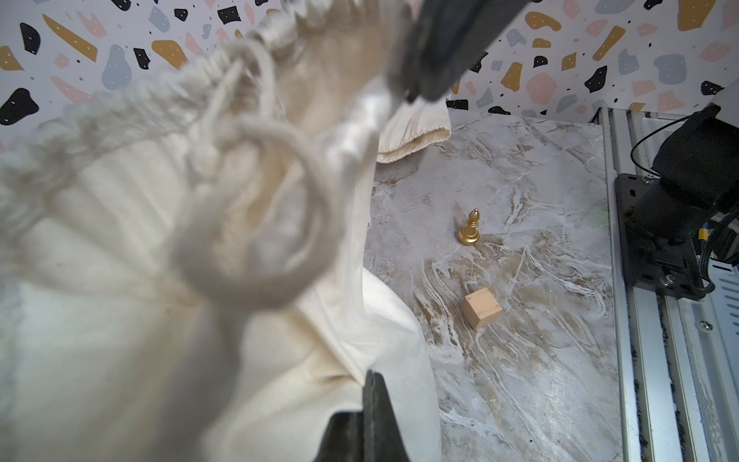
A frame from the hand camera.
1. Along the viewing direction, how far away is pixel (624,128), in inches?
19.4 inches.
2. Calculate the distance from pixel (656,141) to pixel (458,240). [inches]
16.6 inches.
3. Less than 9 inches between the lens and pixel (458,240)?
No.
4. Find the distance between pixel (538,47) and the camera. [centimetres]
51.7 centimetres.
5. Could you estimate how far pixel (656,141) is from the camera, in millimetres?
461 millimetres.
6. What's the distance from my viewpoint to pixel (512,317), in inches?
12.3 inches.
